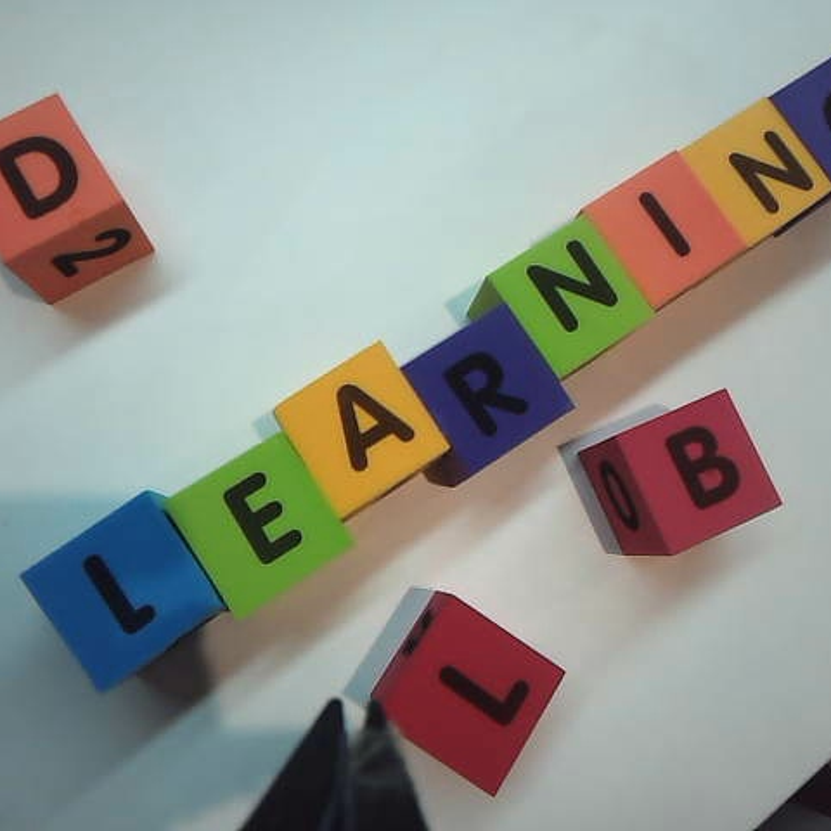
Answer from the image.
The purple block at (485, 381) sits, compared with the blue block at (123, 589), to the right in the photo.
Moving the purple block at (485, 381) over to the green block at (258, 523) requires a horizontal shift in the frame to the left.
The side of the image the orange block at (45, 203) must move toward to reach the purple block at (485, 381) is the right.
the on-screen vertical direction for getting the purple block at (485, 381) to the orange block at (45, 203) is up
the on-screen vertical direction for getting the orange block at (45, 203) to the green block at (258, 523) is down
